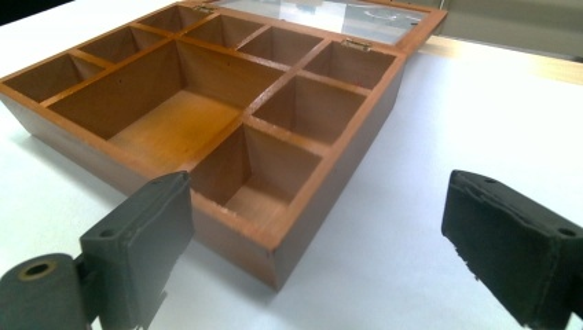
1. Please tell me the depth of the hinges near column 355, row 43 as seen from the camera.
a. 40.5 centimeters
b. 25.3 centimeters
b. 25.3 centimeters
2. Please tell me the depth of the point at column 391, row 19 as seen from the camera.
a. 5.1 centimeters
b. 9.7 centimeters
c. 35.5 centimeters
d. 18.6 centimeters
c. 35.5 centimeters
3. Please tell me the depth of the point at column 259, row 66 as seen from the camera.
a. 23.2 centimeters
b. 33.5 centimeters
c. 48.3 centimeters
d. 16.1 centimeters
a. 23.2 centimeters
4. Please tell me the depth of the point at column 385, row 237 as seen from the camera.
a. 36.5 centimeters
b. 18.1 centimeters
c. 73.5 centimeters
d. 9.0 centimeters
b. 18.1 centimeters
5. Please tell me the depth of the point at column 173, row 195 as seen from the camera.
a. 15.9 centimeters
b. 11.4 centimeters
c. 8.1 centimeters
c. 8.1 centimeters
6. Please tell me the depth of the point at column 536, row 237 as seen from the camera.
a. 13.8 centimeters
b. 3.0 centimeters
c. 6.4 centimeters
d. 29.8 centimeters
c. 6.4 centimeters
